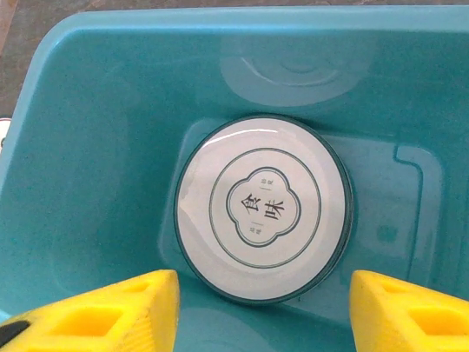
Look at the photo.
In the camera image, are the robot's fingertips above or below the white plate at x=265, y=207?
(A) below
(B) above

(A) below

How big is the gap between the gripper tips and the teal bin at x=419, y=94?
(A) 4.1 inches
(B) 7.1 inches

(B) 7.1 inches

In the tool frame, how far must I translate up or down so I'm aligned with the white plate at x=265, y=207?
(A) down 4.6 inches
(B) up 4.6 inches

(A) down 4.6 inches

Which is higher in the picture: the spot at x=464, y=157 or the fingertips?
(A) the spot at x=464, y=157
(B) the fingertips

(A) the spot at x=464, y=157

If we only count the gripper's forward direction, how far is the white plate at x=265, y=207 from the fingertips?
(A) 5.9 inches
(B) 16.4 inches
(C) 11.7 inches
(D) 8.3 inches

(D) 8.3 inches

